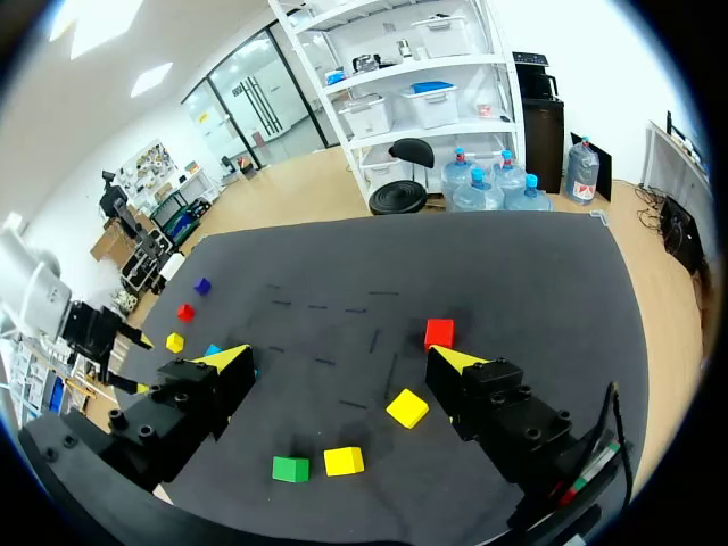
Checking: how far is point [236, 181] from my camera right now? 4.213m.
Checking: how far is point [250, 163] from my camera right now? 3.860m.
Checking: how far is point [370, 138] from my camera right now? 1.333m.
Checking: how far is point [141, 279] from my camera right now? 2.549m.
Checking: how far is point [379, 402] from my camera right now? 0.238m.
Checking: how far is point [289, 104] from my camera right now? 2.902m.
